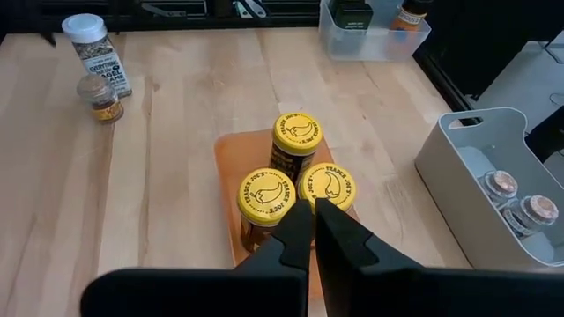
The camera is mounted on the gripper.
[request] Compare the depth of the surface at (157,145) and the surface at (359,21); which is closer to the camera? Answer in JSON.
[reply] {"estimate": "surface at (157,145)"}
[request] What's the range from the camera to the surface at (169,216)? Report lengths in centimeters. No need to be exact. Answer in JSON.
[reply] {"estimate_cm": 33}
[request] Of the two, the surface at (466,130) and the surface at (533,214), which is closest to the camera? Answer in JSON.
[reply] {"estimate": "surface at (533,214)"}
[request] Check: the surface at (178,145) nearer than 70 cm to camera? Answer in JSON.
[reply] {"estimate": true}
